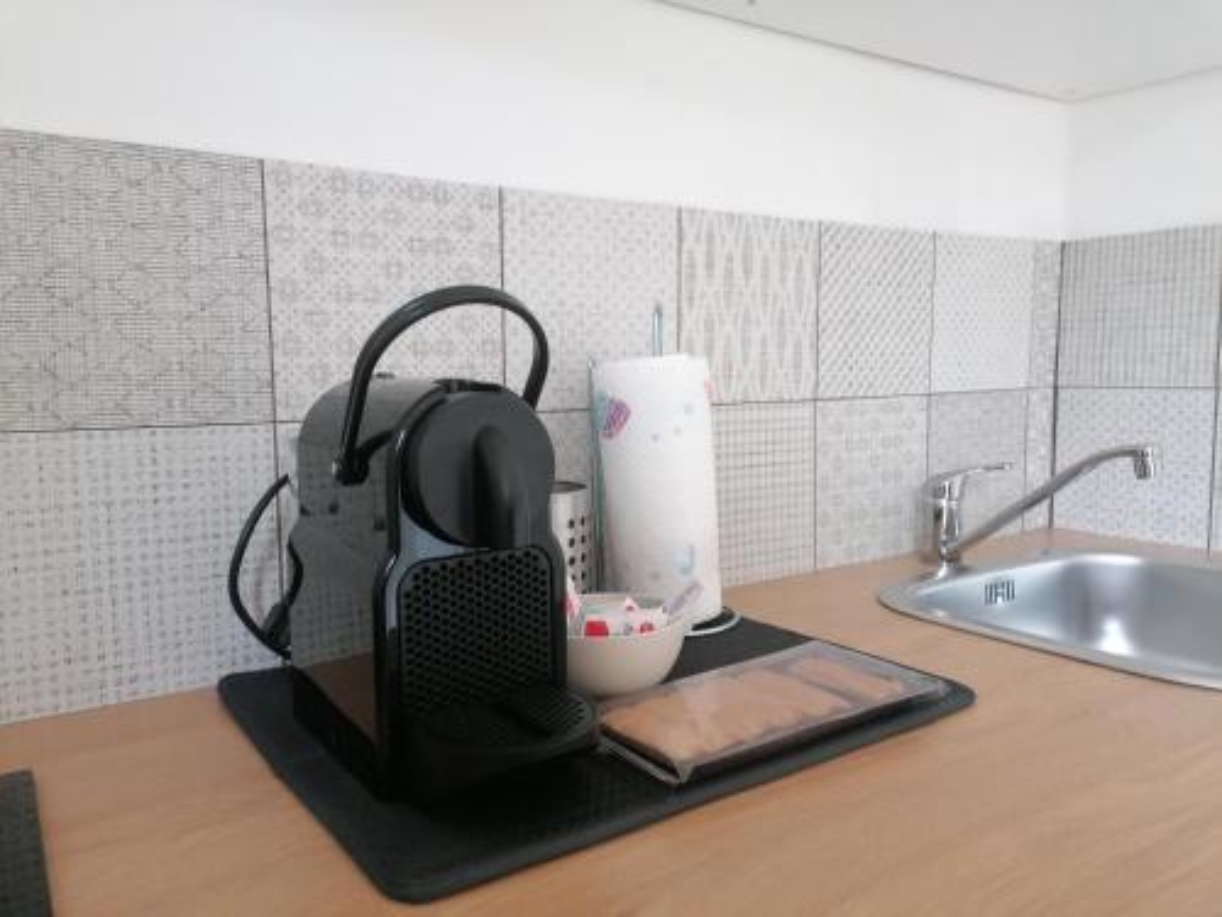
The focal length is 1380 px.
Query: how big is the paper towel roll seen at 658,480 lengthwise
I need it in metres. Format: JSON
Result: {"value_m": 0.225}
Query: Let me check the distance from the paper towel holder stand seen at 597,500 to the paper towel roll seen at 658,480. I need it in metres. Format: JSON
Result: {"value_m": 0.097}
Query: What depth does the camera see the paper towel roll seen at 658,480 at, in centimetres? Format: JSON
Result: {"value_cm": 115.7}
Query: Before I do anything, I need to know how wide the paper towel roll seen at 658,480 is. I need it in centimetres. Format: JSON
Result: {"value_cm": 9.6}
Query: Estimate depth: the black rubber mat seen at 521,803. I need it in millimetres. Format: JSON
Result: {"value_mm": 859}
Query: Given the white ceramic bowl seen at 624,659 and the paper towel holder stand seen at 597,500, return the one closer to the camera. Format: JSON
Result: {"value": "white ceramic bowl"}
